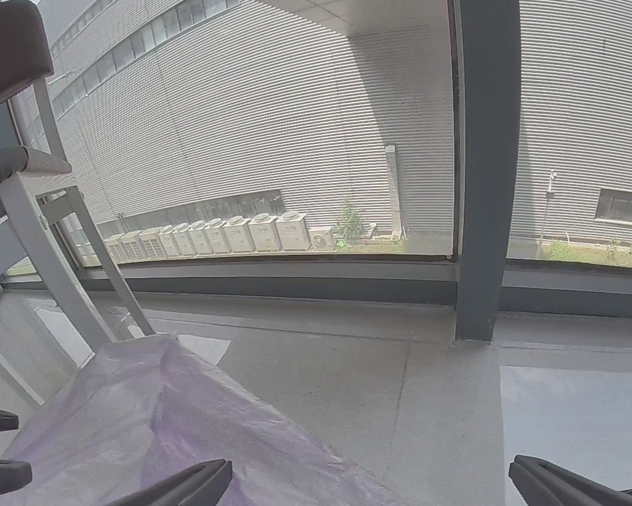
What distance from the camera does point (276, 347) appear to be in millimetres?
556

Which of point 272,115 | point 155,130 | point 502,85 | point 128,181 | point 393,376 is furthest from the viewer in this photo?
point 128,181

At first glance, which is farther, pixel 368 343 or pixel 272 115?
pixel 272 115

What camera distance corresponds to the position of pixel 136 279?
0.894m

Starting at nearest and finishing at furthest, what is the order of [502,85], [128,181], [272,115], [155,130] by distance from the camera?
1. [502,85]
2. [272,115]
3. [155,130]
4. [128,181]

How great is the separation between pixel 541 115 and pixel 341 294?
49.8 centimetres

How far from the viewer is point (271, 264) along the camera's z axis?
72.2cm

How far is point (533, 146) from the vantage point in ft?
1.395

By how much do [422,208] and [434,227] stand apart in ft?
0.146

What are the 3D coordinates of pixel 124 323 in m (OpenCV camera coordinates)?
(-0.543, 0.173, 0.779)

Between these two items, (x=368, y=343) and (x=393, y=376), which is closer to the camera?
(x=393, y=376)

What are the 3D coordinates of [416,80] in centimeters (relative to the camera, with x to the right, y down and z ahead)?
(15.4, -29.1, 46.2)

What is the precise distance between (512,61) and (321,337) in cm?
50.9

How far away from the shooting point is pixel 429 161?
1.688 ft

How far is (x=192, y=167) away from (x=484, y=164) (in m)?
0.633

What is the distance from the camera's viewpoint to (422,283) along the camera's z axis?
1.782 ft

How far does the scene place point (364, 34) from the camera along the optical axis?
1.509ft

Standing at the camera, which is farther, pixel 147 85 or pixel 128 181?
pixel 128 181

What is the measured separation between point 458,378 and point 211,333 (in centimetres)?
51.4

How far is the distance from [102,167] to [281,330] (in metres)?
0.740

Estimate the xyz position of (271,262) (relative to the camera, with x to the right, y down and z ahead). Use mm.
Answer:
(-106, 20, 732)

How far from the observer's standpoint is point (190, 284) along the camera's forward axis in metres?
0.796

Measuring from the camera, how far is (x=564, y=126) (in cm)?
38.6
